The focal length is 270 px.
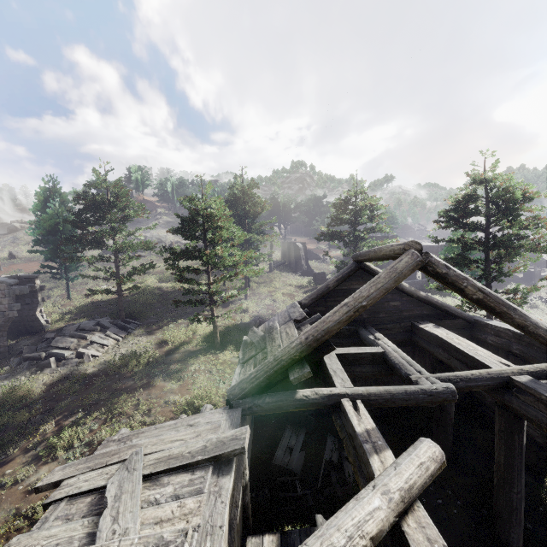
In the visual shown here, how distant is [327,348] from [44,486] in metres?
5.78

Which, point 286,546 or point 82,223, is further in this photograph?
point 82,223

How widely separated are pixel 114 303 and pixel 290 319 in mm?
22487

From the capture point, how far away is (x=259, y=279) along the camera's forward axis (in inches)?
1363

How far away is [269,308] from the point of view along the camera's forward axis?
2455cm

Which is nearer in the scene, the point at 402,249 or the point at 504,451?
the point at 402,249

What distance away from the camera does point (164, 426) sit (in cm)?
561

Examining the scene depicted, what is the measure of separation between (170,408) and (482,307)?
38.0 ft

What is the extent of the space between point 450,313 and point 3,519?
15825mm

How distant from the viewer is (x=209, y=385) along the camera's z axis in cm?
1322

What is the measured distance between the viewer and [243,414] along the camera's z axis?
585 centimetres

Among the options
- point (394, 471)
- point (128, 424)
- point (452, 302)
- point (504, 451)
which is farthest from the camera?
point (452, 302)

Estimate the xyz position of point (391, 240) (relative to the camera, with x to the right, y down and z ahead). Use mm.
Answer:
(9691, -2694, 22391)

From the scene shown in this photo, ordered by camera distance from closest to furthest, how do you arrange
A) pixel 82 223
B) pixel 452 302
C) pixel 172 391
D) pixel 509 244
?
pixel 172 391, pixel 509 244, pixel 82 223, pixel 452 302

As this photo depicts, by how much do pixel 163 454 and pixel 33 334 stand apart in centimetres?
2139

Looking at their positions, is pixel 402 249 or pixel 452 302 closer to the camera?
pixel 402 249

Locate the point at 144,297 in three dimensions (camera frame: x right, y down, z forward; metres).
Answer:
(-12.35, 2.24, 26.09)

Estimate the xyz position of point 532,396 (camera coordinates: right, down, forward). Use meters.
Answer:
(5.47, 2.59, 5.78)

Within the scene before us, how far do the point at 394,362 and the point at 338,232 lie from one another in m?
17.9

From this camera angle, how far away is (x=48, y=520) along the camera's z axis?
12.9 feet

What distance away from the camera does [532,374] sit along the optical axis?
21.0 ft

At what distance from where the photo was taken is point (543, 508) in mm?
7762

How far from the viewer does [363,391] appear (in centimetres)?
598
